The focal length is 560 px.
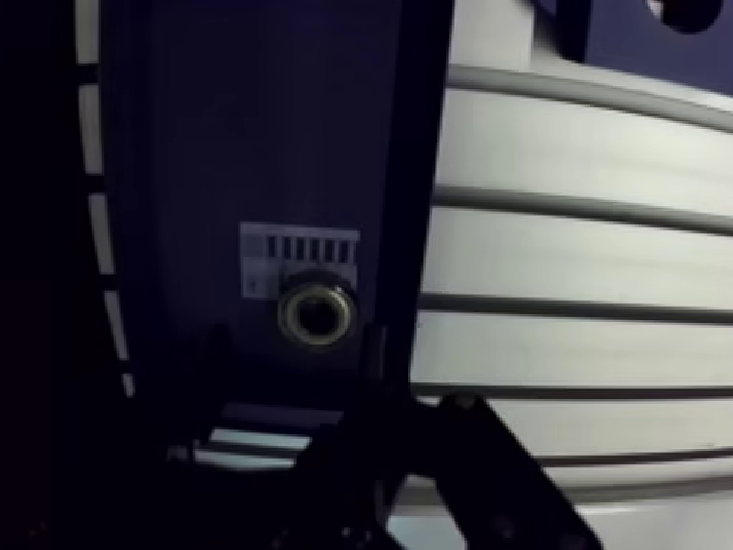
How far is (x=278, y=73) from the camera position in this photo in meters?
0.203

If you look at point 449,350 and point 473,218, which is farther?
point 449,350

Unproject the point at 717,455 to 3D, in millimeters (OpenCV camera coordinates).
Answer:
(225, 116, 295)

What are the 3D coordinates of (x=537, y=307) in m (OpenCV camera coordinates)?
(0.080, 0.015, 0.254)

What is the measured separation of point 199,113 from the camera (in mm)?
211

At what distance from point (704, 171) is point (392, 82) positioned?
14.5 cm

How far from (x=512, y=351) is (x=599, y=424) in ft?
0.249

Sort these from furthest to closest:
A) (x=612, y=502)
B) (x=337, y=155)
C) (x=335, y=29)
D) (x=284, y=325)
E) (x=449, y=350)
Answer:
(x=612, y=502)
(x=449, y=350)
(x=284, y=325)
(x=337, y=155)
(x=335, y=29)

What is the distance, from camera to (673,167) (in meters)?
0.218

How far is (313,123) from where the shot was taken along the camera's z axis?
0.211 metres

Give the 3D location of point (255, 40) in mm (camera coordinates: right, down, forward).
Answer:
(-43, -89, 198)

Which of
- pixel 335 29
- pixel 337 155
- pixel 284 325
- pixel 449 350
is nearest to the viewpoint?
pixel 335 29

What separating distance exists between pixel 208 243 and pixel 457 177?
108mm

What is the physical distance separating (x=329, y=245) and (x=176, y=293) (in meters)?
0.076

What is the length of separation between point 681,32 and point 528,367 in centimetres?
17.1

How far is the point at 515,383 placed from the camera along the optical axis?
270mm

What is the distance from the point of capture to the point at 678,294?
0.244 m

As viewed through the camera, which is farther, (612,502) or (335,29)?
(612,502)

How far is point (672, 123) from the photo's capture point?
20.9cm

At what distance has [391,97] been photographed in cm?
20.6

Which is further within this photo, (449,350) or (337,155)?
(449,350)

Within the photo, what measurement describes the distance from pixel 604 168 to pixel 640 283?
0.061m

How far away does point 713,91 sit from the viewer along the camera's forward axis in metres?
0.178
